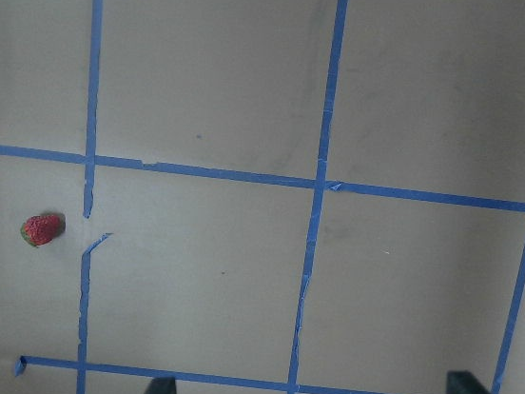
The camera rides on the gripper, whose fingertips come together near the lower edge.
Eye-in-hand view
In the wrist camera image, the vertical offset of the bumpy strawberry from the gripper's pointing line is 23 millimetres up.
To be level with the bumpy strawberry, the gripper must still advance 296 millimetres.
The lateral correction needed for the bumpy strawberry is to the left.
